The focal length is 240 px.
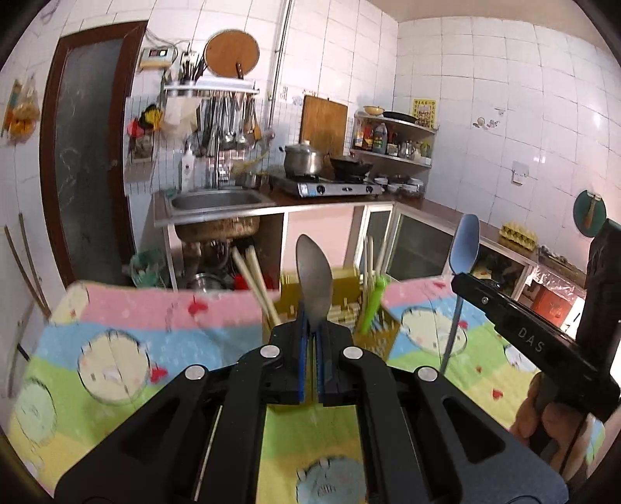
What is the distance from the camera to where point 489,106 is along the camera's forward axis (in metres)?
1.29

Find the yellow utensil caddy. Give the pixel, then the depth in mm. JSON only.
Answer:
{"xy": [341, 306], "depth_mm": 314}

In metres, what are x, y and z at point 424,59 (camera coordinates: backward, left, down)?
(-1.603, -1.112, -1.837)

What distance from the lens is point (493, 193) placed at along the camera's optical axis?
1.48 m

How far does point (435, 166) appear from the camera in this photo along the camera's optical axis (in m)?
1.85

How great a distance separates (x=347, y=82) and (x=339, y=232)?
130.3 cm

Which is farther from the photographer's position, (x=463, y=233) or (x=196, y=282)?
(x=196, y=282)

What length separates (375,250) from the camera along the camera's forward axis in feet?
5.78

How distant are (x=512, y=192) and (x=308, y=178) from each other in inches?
62.33

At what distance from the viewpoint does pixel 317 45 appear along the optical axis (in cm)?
135.8

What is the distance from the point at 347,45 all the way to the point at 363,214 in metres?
1.51

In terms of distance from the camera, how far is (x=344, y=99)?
1.72 metres

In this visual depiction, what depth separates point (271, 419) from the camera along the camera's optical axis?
0.24 meters

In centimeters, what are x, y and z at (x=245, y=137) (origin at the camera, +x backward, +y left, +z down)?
(-133.8, 40.0, -67.4)

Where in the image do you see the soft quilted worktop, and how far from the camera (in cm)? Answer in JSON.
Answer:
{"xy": [116, 349], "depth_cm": 26.6}

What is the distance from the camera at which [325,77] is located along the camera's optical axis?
153.1 centimetres

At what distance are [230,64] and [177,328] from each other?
59.25 inches

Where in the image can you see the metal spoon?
[313, 275]

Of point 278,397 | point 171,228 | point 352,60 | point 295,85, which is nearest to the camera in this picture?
point 278,397

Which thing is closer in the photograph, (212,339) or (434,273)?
(212,339)
